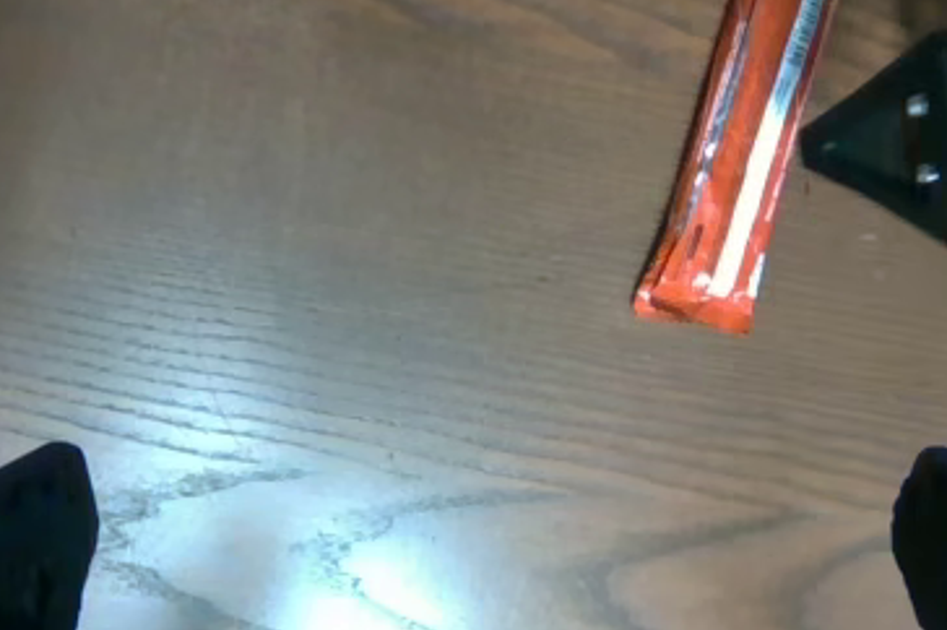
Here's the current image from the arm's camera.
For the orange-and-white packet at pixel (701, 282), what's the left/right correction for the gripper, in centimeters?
Right: 9 centimeters.
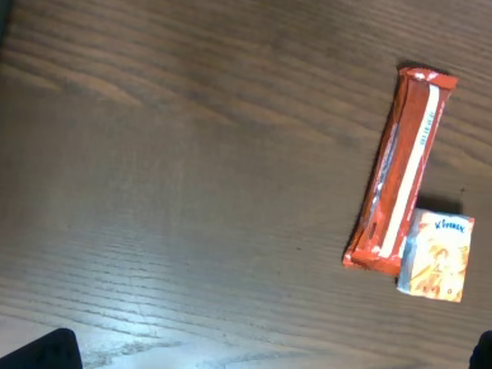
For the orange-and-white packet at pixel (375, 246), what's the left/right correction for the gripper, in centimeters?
Right: 9 centimeters.
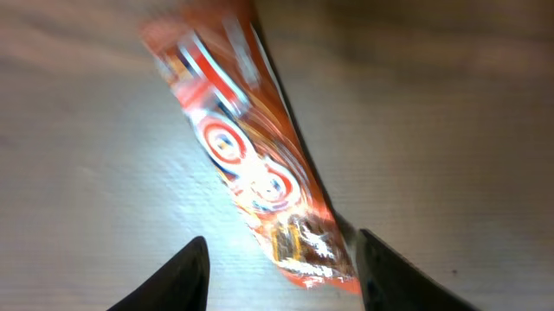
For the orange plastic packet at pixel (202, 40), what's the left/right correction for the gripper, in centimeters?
Left: 3 centimeters.
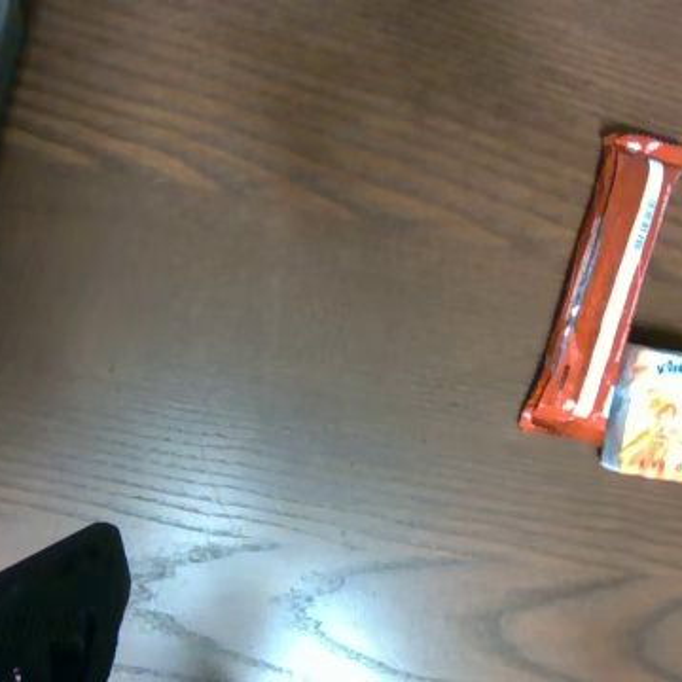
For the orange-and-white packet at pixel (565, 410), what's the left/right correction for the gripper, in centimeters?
Right: 9 centimeters.
